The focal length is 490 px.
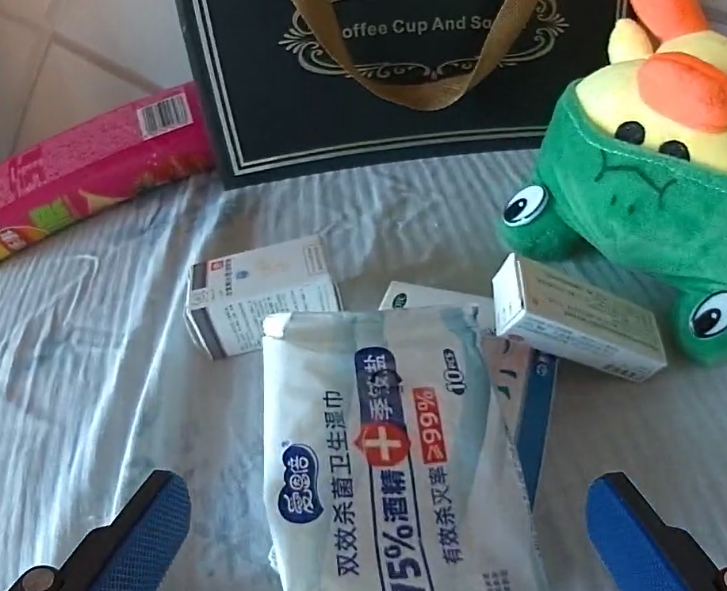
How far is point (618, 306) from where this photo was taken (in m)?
0.167

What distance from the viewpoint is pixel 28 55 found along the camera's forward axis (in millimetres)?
332

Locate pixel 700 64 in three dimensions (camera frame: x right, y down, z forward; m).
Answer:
(0.130, -0.095, 0.144)

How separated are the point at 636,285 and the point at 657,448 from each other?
8.9 cm

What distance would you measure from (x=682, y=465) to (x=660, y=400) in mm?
30

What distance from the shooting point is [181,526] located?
10.3 centimetres

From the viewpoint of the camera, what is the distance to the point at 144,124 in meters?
0.281

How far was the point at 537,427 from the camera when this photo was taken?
0.146 m

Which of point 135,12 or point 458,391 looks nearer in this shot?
point 458,391

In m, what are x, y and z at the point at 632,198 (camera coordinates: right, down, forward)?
(0.098, -0.038, 0.159)

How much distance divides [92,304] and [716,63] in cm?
34.6

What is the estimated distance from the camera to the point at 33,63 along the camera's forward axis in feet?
1.111

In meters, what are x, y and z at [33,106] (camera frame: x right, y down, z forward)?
(-0.317, -0.187, 0.367)

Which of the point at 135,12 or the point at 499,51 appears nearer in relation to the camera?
the point at 499,51

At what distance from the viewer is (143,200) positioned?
314 mm

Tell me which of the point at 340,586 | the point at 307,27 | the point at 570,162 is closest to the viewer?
the point at 340,586

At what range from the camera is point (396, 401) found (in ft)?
0.430

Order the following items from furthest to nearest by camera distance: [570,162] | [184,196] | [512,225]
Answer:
[184,196] > [512,225] > [570,162]

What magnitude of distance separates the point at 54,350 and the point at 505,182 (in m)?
0.272

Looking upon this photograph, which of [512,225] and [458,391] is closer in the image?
[458,391]

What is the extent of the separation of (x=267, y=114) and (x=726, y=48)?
25.9 cm

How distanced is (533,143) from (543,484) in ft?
0.775

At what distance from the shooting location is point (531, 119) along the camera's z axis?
0.293m
